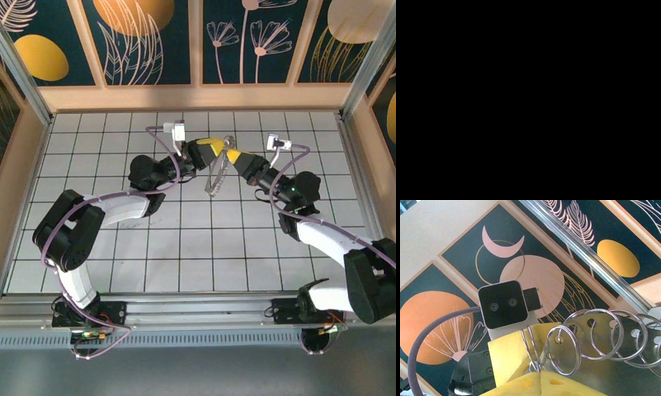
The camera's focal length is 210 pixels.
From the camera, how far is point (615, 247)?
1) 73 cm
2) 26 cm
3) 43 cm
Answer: 1)
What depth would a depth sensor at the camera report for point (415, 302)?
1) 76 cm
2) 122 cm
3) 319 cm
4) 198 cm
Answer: 1)
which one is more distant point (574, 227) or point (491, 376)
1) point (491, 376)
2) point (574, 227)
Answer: 2)
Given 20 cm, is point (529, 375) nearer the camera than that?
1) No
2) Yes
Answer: 2)
